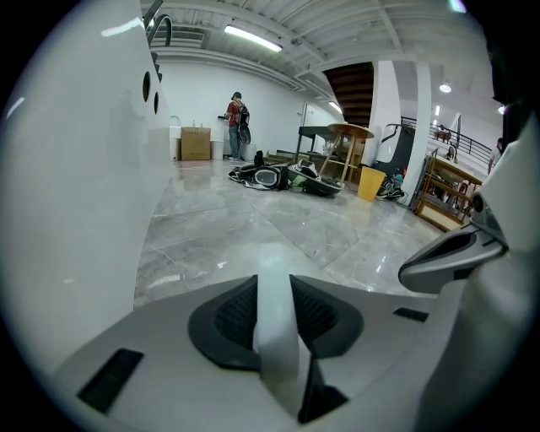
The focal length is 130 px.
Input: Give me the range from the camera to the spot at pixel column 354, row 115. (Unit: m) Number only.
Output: 2.66
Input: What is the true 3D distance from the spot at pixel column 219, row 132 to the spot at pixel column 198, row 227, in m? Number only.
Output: 3.28
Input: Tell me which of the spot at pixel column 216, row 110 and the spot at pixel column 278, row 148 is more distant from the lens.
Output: spot at pixel column 278, row 148
